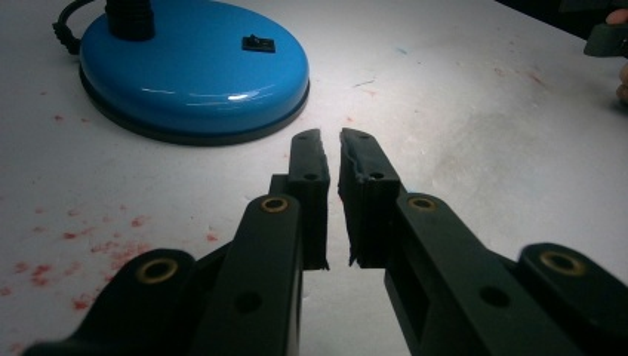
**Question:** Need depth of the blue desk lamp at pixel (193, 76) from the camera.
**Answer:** 17.9 cm.

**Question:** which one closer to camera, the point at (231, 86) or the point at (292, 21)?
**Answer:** The point at (231, 86).

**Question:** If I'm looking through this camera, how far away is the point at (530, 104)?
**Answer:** 29.3 cm.

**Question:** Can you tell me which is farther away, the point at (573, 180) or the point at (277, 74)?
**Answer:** The point at (573, 180).

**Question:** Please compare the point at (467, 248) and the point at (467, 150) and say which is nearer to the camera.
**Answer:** The point at (467, 248).

